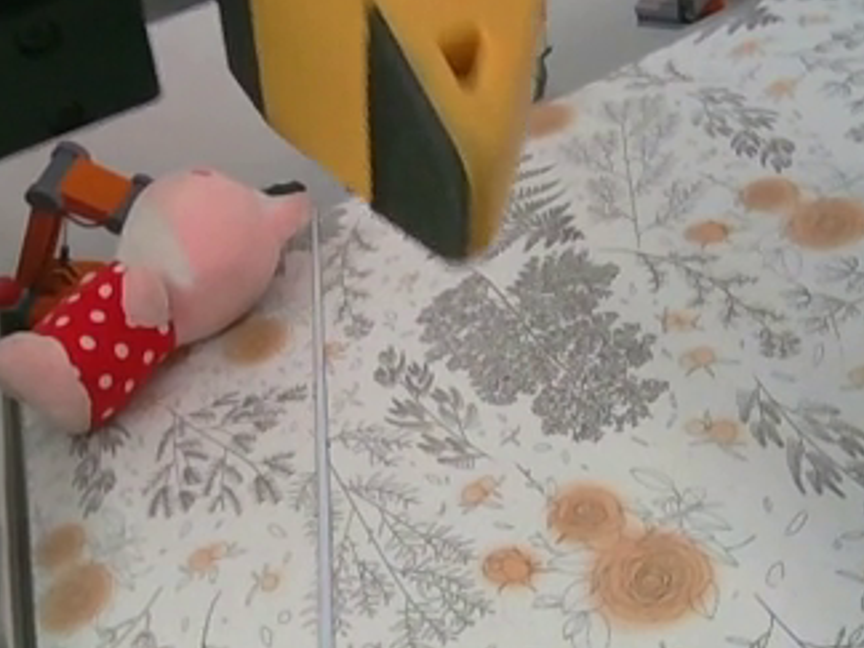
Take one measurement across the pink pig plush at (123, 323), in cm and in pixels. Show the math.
True size ≈ 17.2 cm
Edges: (38, 409), (256, 191)
Size in the image = √((256 - 38)² + (409 - 191)²) = 308 px
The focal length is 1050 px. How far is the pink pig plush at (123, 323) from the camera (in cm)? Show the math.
Distance = focal length · true size / size in the image = 1050 · 17.2 / 308 = 58.6 cm
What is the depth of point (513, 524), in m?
0.44
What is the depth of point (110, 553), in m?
0.52
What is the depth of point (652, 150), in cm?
60.8
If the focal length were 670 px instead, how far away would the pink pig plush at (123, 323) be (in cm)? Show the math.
Distance = focal length · true size / size in the image = 670 · 17.2 / 308 = 37.4 cm
